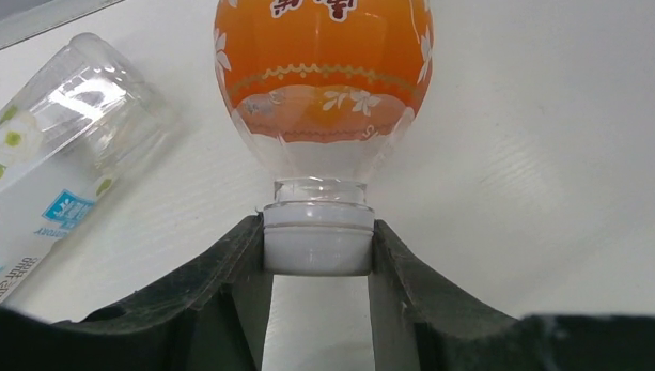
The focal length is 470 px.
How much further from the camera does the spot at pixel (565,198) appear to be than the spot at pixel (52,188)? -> roughly 54 millimeters
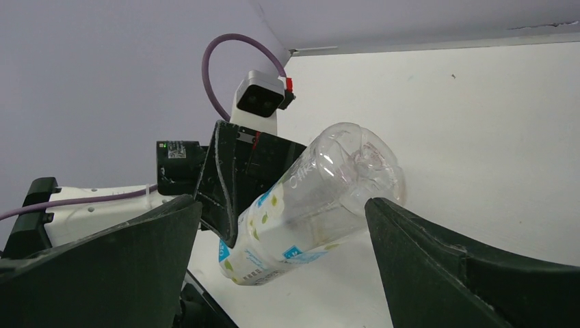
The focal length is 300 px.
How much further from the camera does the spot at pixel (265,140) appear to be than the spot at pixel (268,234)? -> roughly 120 millimeters
